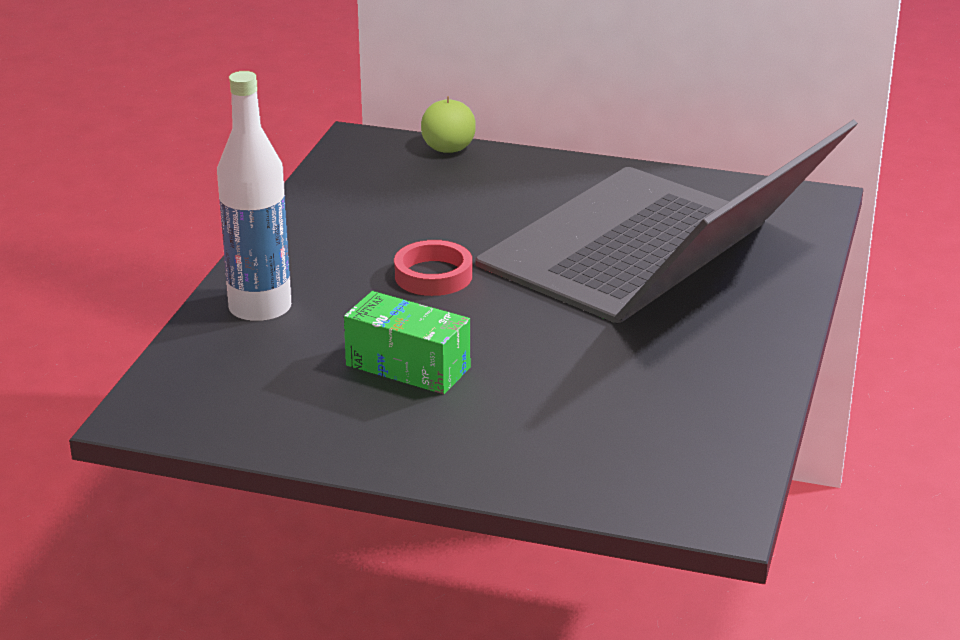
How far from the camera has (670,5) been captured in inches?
102.92

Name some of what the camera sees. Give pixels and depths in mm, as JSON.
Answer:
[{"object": "box", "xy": [407, 342], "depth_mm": 2078}, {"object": "bottle", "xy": [252, 212], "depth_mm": 2150}]

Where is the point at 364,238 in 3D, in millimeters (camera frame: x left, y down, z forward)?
(149, -105, 2399)

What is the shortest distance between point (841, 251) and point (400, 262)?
0.56 metres

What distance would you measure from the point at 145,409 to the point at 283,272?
0.26 metres

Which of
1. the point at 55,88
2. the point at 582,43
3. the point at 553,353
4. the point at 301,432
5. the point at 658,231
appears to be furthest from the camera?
the point at 55,88

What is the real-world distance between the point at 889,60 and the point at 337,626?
1115 mm

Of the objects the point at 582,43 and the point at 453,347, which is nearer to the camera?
the point at 453,347

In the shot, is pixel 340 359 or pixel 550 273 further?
pixel 550 273

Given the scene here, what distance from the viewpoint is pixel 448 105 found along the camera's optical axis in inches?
101.44

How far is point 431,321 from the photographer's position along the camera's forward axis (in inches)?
82.45

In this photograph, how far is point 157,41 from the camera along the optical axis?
14.718ft

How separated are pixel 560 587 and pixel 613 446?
0.78 metres

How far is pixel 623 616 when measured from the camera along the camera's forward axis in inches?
105.66

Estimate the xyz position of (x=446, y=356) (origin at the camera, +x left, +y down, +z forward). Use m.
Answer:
(0.037, 0.041, 2.070)

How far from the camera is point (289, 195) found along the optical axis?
2501mm

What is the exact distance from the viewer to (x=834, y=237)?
239.7 cm

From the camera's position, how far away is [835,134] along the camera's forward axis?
224.6 centimetres
